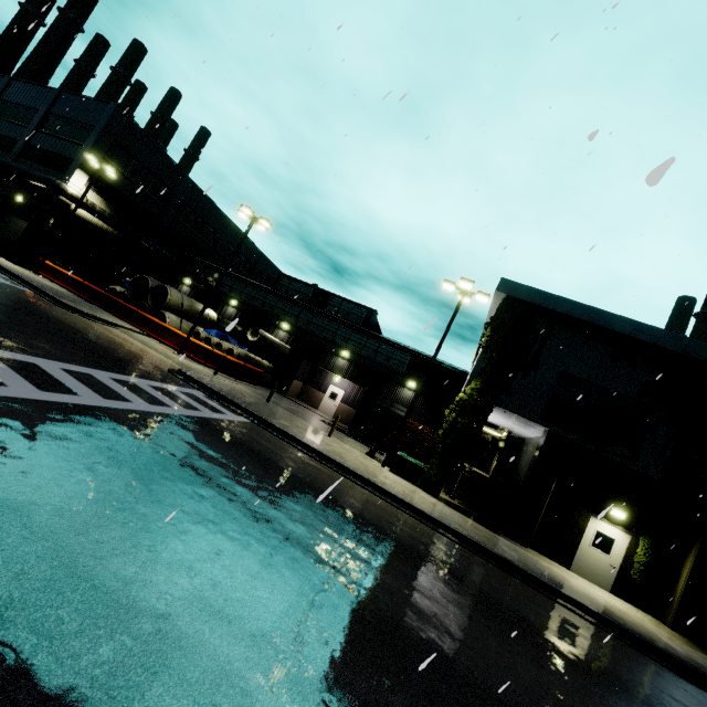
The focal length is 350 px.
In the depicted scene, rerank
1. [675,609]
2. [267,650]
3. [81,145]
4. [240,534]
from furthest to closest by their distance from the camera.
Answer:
1. [81,145]
2. [675,609]
3. [240,534]
4. [267,650]

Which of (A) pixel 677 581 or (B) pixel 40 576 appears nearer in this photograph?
(B) pixel 40 576

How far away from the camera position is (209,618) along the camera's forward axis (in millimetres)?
3684

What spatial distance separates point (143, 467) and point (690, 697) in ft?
42.7

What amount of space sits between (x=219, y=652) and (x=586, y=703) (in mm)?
6170

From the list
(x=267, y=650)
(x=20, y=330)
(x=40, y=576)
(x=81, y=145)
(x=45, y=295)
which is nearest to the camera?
(x=40, y=576)

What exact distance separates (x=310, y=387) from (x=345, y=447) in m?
14.4

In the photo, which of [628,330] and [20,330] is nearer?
[20,330]

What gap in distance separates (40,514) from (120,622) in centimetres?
173

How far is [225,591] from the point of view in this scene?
13.7 ft

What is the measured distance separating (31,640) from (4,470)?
8.58 feet

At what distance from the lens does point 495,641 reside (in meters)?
6.20

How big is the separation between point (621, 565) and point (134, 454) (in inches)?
704

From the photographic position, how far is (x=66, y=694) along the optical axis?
2455mm

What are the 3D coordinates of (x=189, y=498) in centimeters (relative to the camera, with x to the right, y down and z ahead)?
(-272, 241, 586)

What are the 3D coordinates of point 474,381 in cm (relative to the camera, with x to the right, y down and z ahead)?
(571, 133, 1669)

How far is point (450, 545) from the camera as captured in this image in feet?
35.1

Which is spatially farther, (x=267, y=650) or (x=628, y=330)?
(x=628, y=330)

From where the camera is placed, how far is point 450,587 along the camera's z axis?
7.57 m

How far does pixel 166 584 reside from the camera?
3.83 meters

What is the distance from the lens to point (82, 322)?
685 inches

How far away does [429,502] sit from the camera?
14.2 meters

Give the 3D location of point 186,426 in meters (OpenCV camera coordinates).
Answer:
(-4.46, 1.96, 9.41)
